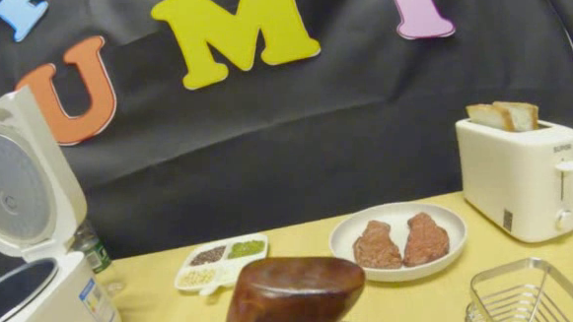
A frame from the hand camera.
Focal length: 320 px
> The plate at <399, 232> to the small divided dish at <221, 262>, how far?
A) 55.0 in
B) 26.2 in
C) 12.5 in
C
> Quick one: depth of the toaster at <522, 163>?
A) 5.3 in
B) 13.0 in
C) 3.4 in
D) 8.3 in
B
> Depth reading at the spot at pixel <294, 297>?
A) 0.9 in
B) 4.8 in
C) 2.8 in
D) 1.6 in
C
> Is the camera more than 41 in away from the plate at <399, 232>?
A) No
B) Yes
A
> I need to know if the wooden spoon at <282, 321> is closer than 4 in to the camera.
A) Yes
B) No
A
